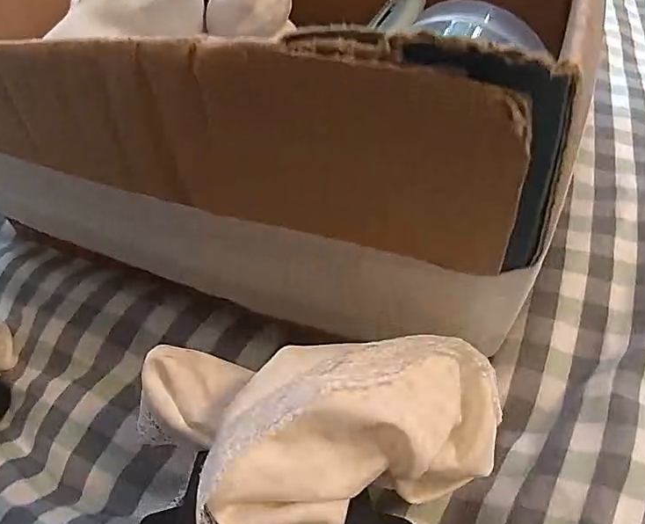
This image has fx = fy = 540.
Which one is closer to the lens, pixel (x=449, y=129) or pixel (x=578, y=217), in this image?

Pixel (x=449, y=129).

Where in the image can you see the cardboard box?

(x=278, y=162)

